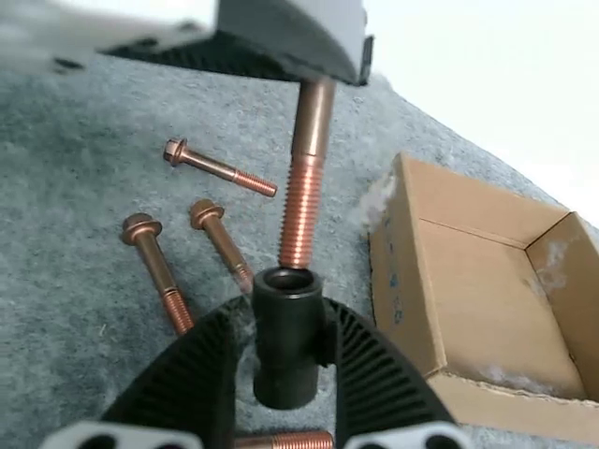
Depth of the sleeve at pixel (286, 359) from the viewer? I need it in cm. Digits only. 11.2
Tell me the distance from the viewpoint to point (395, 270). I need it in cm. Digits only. 23.6
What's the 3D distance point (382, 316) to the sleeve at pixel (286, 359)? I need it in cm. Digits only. 13.3
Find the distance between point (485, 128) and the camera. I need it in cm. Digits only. 44.0
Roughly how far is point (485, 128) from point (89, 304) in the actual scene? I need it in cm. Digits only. 39.8
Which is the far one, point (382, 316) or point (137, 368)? point (382, 316)
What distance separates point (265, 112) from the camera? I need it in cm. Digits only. 35.4
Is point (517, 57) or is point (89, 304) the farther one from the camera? point (517, 57)
